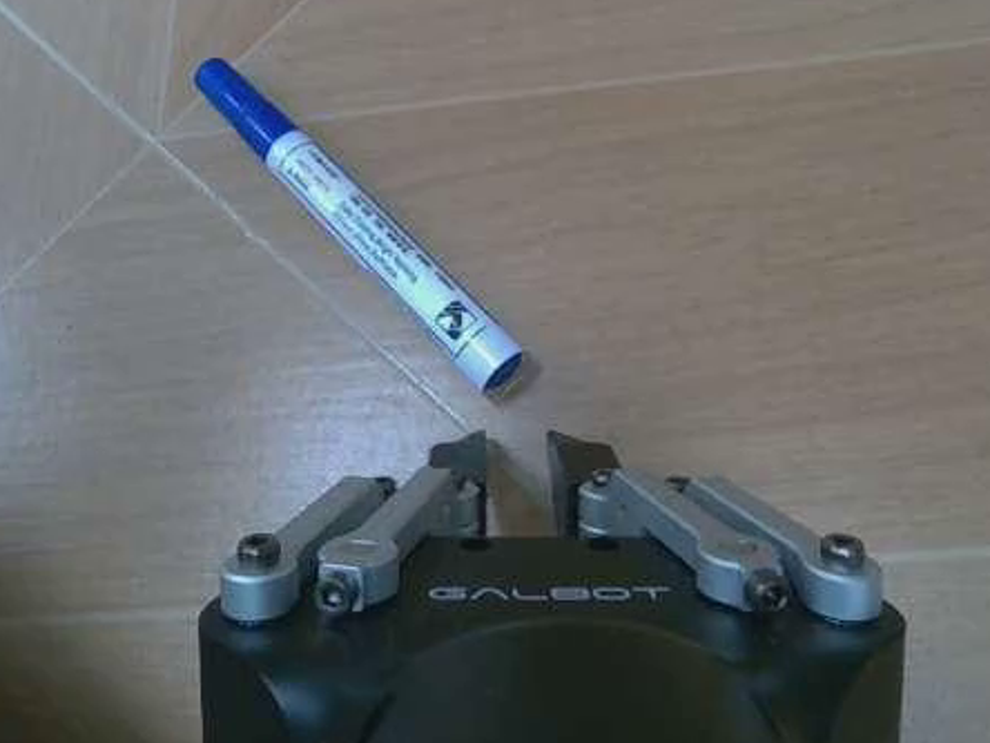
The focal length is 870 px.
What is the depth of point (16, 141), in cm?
30.2
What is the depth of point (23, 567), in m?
0.248
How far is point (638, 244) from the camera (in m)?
0.253
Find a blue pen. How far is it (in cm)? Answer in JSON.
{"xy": [482, 349], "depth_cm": 23.2}
